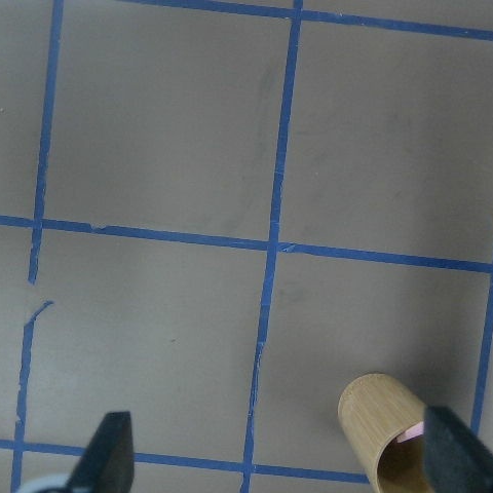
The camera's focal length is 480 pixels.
Check whether the bamboo cup sits less than 0.1 m away from the jaw tips. Yes or no?

No.

